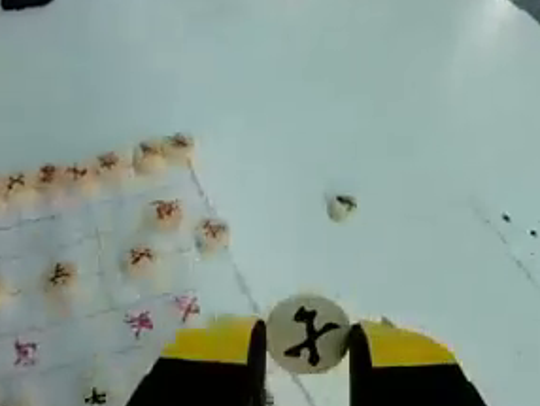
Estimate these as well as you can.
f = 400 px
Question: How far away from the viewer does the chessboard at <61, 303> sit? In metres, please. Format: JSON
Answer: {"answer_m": 0.244}

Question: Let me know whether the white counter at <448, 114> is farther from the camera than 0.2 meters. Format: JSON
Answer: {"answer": true}

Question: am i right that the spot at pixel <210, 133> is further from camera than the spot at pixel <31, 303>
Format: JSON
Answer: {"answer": true}

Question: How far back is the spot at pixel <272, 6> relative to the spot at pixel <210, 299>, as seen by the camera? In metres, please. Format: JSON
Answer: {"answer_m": 0.270}

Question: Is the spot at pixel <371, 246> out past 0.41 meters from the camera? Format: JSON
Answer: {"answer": false}

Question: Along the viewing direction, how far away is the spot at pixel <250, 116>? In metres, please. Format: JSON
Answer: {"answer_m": 0.381}

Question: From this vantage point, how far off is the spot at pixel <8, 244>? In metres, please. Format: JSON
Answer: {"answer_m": 0.261}

